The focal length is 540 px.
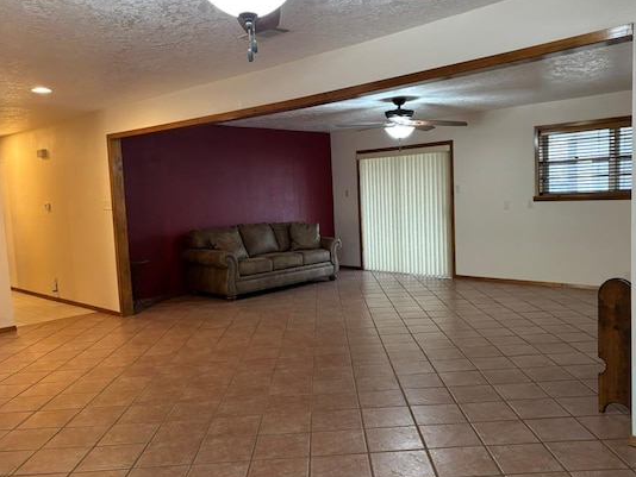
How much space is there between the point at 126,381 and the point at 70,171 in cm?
358

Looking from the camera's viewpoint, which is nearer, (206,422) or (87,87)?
(206,422)

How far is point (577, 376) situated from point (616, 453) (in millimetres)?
1078

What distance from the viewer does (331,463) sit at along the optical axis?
2.64m

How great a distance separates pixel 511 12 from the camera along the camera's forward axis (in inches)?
114

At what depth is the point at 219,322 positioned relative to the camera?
5.67 meters

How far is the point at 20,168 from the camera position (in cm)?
768

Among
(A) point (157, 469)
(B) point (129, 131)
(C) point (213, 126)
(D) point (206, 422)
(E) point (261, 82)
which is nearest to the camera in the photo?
(A) point (157, 469)

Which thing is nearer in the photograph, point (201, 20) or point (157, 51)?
point (201, 20)

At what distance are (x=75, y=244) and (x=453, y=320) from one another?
4644mm

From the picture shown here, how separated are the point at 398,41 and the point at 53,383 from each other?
11.4ft

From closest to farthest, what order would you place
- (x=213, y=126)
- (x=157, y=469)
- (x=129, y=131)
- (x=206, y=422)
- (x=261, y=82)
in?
(x=157, y=469)
(x=206, y=422)
(x=261, y=82)
(x=129, y=131)
(x=213, y=126)

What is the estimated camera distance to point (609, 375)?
9.85 ft

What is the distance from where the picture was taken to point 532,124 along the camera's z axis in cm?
671

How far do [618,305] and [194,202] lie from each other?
5750 mm

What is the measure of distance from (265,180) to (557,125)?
422cm

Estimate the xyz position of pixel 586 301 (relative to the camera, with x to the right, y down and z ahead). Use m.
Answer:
(2.91, 0.68, 5.73)

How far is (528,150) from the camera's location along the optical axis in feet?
22.2

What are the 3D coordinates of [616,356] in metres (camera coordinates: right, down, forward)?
(1.68, 0.67, 2.97)

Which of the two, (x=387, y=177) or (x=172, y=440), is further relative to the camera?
(x=387, y=177)

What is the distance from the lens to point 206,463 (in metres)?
2.71

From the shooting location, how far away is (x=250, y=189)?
8.18 metres

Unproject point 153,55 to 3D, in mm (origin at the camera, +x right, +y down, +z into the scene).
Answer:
(-1142, -1273, 3813)
